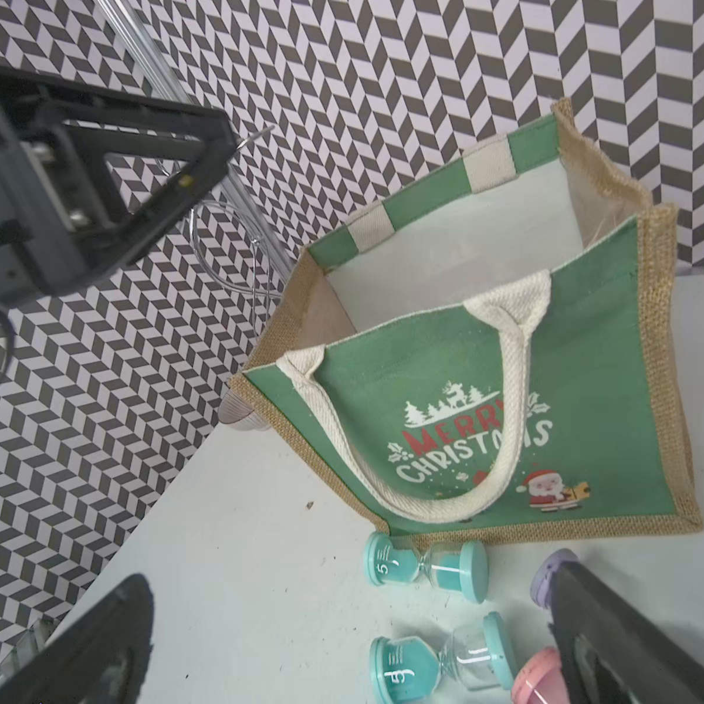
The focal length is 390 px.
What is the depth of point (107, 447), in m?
0.68
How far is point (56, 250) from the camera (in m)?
0.14
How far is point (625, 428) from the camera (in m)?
0.24
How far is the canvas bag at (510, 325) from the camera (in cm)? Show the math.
True size ≈ 24.9 cm
Edges: (256, 346), (669, 312)
Apparent size = sqrt((669 - 256)^2 + (346 - 312)^2) = 414 px
Depth = focal length * true size / apparent size = 390 * 24.9 / 414 = 23.5 cm
